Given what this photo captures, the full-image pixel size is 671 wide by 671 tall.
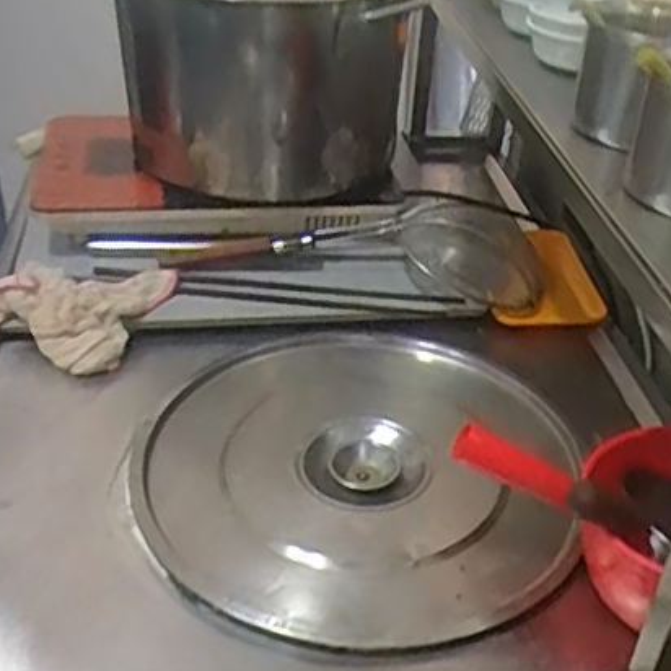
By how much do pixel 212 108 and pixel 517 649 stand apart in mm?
717

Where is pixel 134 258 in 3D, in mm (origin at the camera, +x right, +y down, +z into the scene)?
(-245, -94, 1144)

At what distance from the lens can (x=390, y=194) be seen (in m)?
1.140

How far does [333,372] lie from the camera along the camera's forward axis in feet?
3.220

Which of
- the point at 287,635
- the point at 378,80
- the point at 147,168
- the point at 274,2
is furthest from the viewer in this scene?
the point at 147,168

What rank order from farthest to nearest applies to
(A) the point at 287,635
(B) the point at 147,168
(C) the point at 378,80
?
(B) the point at 147,168 > (C) the point at 378,80 > (A) the point at 287,635

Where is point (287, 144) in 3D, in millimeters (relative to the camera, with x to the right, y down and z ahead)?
(-58, -231, 1139)

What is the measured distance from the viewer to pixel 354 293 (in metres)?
1.065

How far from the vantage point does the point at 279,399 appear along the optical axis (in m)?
0.950

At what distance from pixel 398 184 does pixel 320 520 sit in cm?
53.3

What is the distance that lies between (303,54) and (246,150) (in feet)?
0.621

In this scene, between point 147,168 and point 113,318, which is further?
point 147,168

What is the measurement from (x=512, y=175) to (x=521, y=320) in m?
0.420

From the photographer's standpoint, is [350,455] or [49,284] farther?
[49,284]

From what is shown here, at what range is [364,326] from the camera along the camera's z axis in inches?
40.40

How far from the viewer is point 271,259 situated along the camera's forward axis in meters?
1.081

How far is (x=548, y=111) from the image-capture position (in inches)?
39.02

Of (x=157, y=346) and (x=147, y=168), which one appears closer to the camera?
(x=157, y=346)

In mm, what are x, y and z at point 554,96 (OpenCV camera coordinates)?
(235, -255, 1001)

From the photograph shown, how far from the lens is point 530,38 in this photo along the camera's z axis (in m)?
0.971

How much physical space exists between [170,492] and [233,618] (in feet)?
0.474

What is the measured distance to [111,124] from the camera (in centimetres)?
150.9

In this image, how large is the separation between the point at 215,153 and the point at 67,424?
1.375 feet
